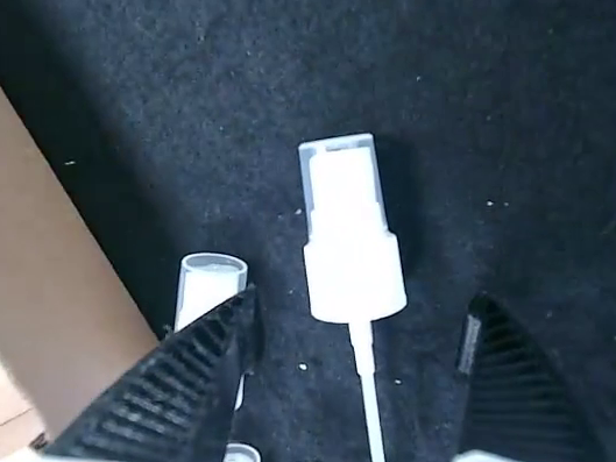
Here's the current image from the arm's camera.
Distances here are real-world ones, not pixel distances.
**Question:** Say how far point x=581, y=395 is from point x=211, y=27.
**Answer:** 13.3 centimeters

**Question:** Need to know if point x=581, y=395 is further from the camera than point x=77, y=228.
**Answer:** No

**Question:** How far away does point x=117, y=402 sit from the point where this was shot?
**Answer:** 9.5 centimeters

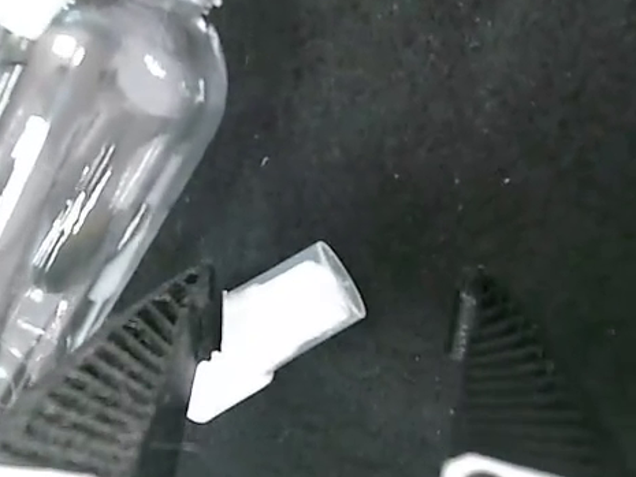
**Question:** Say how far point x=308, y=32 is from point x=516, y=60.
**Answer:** 4.1 centimeters

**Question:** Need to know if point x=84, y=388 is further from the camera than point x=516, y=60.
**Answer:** No

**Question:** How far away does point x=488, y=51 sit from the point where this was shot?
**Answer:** 12.3 centimeters

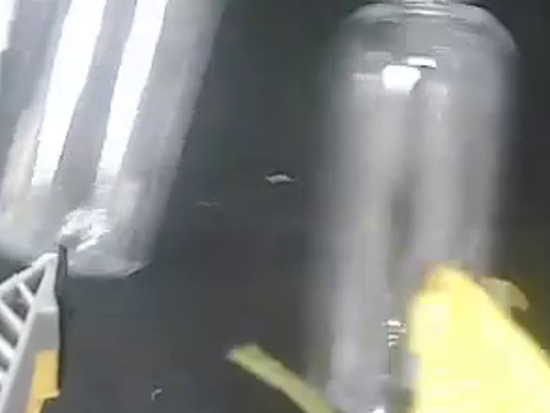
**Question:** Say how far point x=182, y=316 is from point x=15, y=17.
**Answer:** 9.5 centimeters

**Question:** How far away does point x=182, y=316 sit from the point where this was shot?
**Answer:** 23.6 centimeters

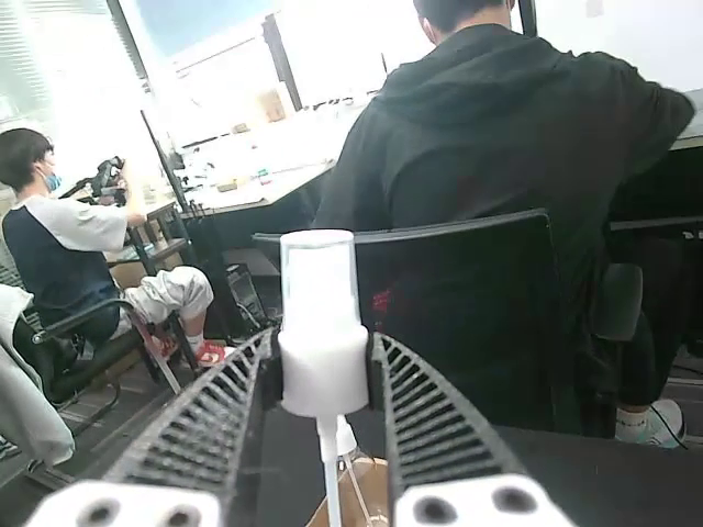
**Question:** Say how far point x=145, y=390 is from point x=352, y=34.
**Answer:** 174.9 centimeters

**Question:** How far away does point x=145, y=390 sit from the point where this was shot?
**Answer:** 209.7 centimeters

